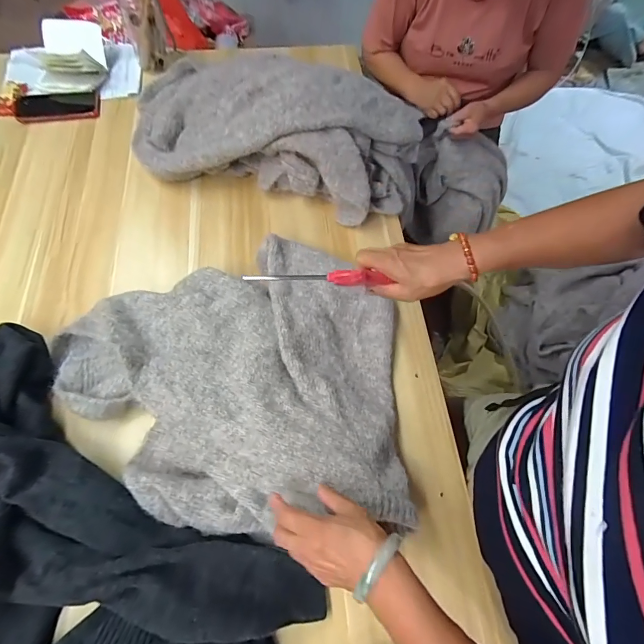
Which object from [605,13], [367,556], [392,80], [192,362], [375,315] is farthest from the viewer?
[605,13]

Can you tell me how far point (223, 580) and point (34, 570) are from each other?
0.221 metres

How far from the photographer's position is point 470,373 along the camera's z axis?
1258 mm

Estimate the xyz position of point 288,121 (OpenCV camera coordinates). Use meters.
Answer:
(-0.059, -0.351, 0.621)

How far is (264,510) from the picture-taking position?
0.436 metres

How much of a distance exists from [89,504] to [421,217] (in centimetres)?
90.6

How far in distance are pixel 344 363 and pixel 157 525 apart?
335 millimetres

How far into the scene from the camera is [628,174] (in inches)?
67.87

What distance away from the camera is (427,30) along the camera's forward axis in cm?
75.5

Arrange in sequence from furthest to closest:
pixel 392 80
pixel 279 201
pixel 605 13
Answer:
pixel 605 13
pixel 392 80
pixel 279 201

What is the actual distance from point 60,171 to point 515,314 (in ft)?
4.579

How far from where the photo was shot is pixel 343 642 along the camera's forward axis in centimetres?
45.0

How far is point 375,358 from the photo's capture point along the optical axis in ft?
1.898

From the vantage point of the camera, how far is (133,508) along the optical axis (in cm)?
46.6

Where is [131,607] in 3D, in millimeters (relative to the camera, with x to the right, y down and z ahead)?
(-209, 314, 390)

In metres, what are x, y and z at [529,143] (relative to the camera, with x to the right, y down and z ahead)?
(1.012, -0.871, 1.734)

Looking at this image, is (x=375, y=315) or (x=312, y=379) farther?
(x=375, y=315)

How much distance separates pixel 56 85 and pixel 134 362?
28.63 inches

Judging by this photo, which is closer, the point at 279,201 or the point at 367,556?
the point at 367,556

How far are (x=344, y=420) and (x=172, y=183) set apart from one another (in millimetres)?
570

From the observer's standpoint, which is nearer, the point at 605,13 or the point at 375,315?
the point at 375,315

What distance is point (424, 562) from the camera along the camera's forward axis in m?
0.465

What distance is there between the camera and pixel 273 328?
1.804 ft
